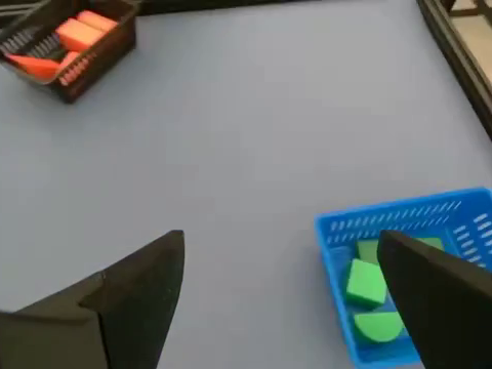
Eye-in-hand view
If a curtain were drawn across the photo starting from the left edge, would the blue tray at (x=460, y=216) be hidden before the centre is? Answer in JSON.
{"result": "no"}
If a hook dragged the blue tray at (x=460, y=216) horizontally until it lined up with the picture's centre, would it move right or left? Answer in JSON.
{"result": "left"}
